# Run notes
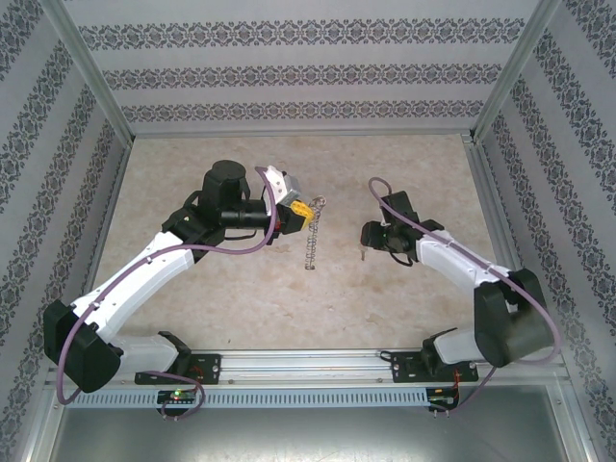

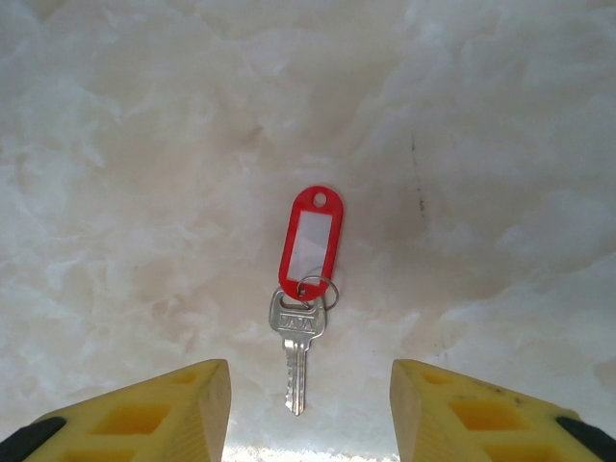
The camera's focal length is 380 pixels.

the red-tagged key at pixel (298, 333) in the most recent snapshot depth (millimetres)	162
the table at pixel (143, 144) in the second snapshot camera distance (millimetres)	186
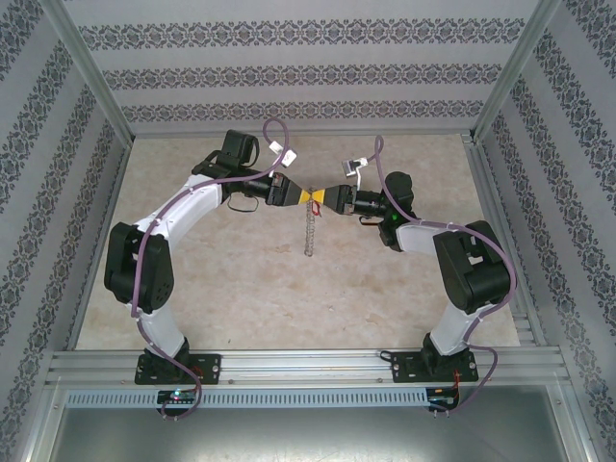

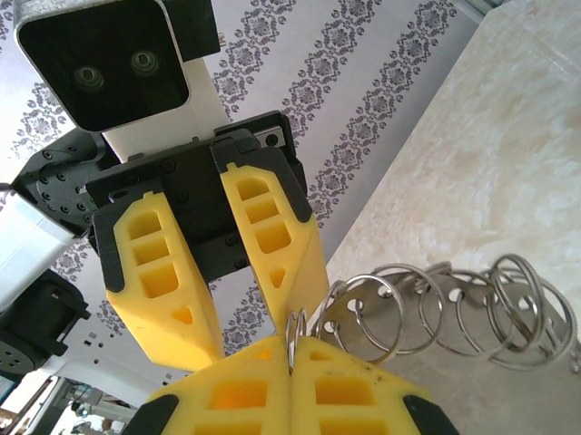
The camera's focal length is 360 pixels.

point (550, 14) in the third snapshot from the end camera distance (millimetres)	143
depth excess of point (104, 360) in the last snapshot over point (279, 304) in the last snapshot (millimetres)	309
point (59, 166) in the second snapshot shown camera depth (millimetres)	198
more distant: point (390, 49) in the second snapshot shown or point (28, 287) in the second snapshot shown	point (28, 287) in the second snapshot shown
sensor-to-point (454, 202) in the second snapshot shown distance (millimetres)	149
